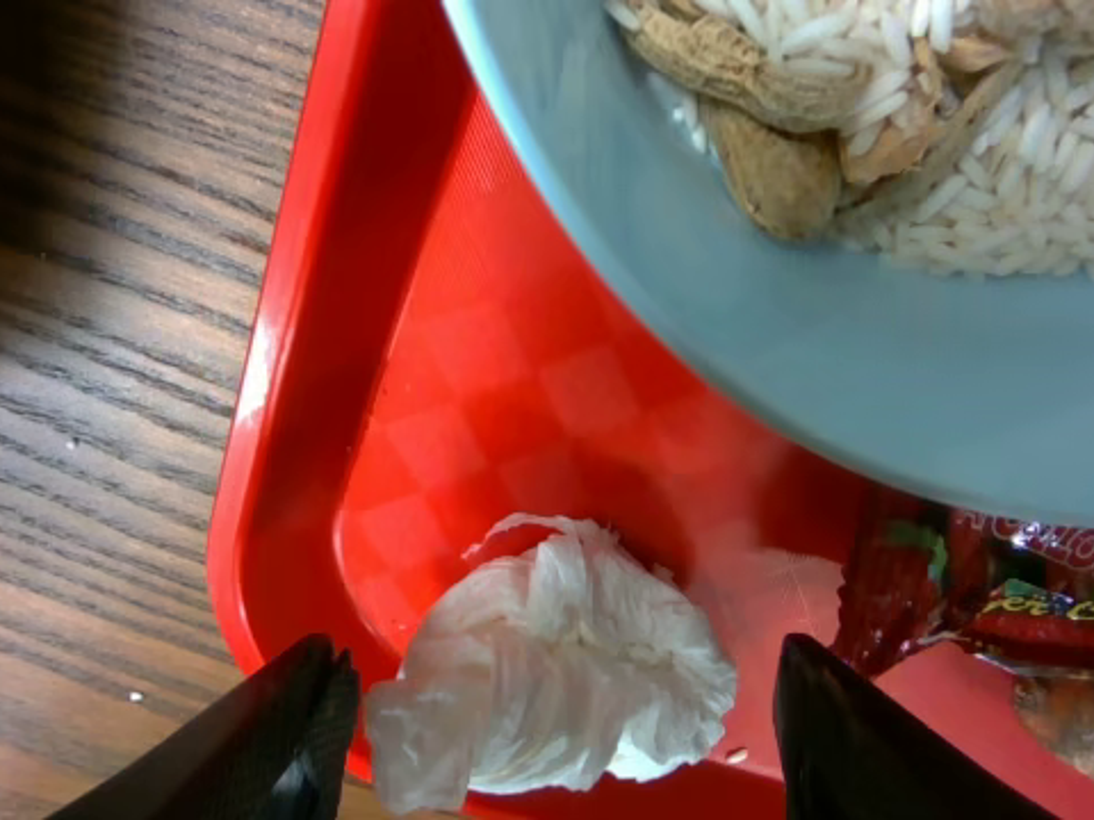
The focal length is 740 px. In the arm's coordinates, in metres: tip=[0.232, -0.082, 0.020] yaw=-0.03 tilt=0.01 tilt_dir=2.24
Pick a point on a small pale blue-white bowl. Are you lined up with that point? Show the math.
Small pale blue-white bowl: pixel (1051, 399)
Going straight down, the gripper lands at: (556, 662)
Error right in the image ≈ 0.049 m
Error up in the image ≈ 0.041 m
Image right, in the arm's axes = (cos(yaw), sin(yaw)) = (cos(-0.03), sin(-0.03)) = (1.000, -0.030)
Image up, in the arm's axes = (-sin(yaw), cos(yaw)) = (0.030, 1.000)
Move = error right × image right + error up × image up = 0.049 × (1.000, -0.030) + 0.041 × (0.030, 1.000) = (0.050, 0.040) m
New position = tip + move = (0.232, -0.082) + (0.050, 0.040) = (0.282, -0.042) m
Distance to move = √(0.050² + 0.040²) = 0.064 m
Lined up (within 0.02 m)? 0.064 ≥ 0.02, so no
